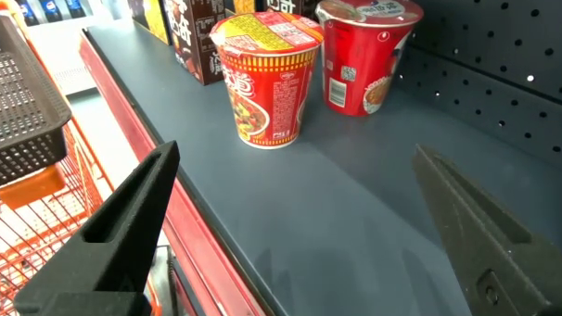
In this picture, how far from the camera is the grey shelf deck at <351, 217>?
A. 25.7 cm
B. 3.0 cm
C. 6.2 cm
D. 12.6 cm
A
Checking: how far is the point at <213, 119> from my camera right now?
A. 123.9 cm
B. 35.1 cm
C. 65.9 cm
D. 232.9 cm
B
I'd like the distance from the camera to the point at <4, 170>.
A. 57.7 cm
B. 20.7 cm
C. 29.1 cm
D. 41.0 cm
D
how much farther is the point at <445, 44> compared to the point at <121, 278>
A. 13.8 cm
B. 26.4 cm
B
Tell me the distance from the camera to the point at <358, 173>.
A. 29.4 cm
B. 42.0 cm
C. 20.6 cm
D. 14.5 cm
A
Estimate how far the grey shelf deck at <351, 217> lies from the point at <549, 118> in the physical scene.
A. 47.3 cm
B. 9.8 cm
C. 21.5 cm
C
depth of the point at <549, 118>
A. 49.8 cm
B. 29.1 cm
B
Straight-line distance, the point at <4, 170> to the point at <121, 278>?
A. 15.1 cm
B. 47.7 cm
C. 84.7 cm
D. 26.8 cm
B
